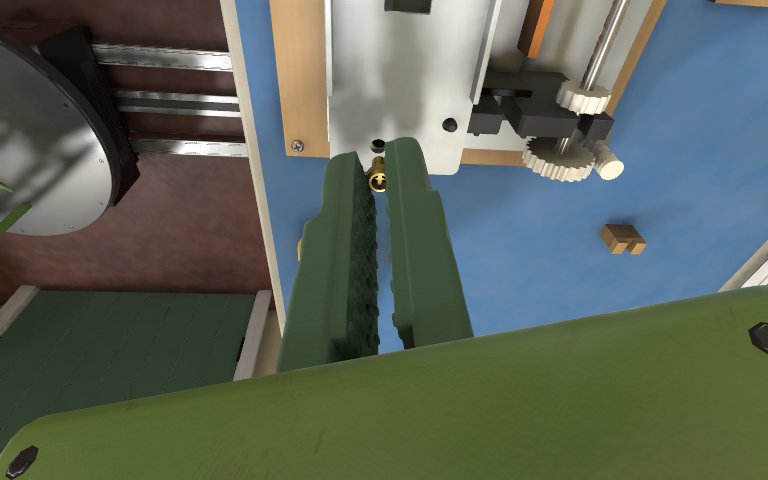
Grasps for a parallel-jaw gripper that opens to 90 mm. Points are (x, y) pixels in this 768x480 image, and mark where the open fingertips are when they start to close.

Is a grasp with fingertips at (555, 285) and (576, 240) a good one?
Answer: No

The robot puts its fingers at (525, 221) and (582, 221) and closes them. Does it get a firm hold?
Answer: No

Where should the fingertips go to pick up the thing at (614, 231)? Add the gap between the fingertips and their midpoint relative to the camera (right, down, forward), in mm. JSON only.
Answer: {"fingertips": [[581, 220], [654, 244]], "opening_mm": 66, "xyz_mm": [165, -5, 270]}

